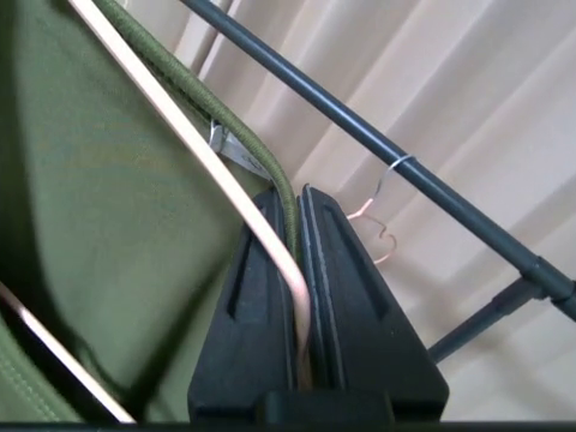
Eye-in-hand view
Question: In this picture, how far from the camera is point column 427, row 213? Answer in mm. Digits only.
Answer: 638

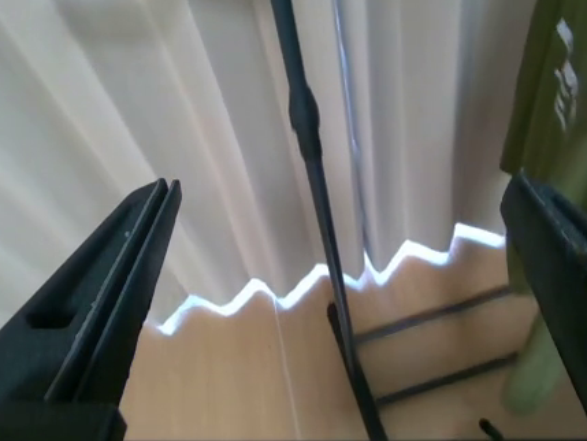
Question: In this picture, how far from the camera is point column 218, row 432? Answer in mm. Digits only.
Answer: 1075

